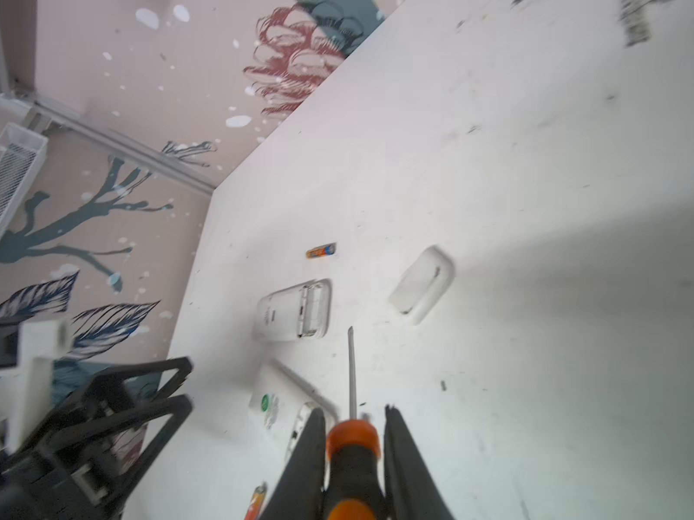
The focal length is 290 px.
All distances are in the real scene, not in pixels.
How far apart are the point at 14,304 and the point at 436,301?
79.3 centimetres

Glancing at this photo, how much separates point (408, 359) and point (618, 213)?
0.149m

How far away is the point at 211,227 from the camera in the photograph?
28.30 inches

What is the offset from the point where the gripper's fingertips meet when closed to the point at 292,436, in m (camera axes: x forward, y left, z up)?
(0.163, 0.049, -0.095)

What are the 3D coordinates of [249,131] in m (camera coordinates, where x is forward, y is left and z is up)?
(0.664, 0.219, 0.272)

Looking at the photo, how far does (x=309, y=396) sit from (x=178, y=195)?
741 mm

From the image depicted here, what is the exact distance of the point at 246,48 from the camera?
0.498m

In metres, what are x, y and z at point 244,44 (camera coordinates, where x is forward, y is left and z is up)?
(0.493, 0.172, 0.341)

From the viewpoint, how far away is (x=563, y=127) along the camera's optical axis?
0.589 feet

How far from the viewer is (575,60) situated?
186 millimetres

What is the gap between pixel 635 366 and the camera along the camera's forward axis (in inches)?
5.03

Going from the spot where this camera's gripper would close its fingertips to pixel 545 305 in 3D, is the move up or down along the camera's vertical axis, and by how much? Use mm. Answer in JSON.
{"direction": "up", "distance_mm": 25}

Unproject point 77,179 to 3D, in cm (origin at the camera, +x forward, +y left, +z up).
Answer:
(67.5, 60.5, 17.0)

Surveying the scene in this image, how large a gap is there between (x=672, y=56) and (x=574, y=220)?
93 millimetres

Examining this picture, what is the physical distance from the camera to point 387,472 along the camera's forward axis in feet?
0.223

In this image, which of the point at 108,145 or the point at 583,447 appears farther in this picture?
the point at 108,145

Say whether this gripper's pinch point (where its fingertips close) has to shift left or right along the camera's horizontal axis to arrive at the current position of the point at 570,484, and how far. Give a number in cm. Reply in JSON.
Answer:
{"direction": "right", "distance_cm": 10.1}

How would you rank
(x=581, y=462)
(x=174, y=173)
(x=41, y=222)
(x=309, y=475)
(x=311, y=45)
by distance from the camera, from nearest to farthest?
1. (x=309, y=475)
2. (x=581, y=462)
3. (x=311, y=45)
4. (x=41, y=222)
5. (x=174, y=173)

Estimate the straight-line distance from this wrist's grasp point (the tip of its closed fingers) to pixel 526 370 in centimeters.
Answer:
11.6

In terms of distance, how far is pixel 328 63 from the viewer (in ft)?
1.633

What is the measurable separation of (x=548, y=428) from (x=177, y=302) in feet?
2.684

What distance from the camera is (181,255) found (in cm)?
79.0

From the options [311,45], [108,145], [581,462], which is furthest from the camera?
[108,145]

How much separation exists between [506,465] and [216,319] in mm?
479

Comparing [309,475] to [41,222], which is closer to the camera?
[309,475]

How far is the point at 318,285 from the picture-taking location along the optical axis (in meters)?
0.309

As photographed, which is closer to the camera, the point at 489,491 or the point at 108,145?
the point at 489,491
